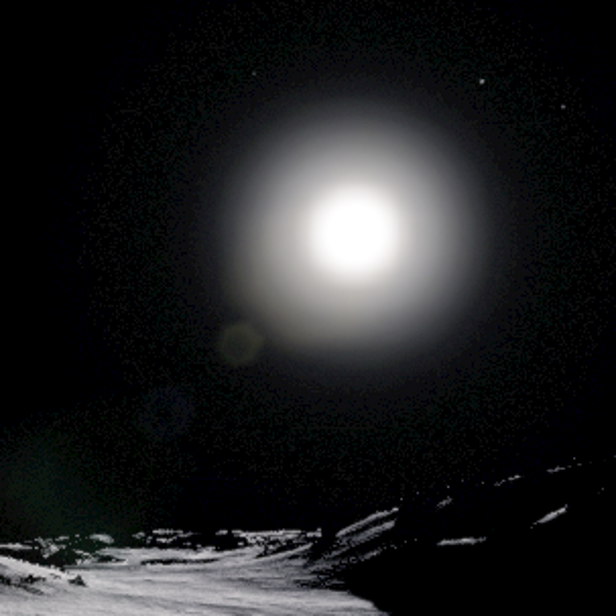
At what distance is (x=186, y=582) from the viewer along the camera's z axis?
6084cm

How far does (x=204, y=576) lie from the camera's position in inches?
2765

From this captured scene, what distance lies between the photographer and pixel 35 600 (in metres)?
36.0

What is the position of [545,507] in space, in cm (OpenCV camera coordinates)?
(2263, 2086, 6671)

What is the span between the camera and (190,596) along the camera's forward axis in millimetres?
48174

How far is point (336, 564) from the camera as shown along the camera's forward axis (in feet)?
216

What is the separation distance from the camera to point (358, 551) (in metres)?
69.9

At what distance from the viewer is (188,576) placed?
71272 mm

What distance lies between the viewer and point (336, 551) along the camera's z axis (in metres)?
75.7

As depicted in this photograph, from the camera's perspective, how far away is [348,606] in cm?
4659
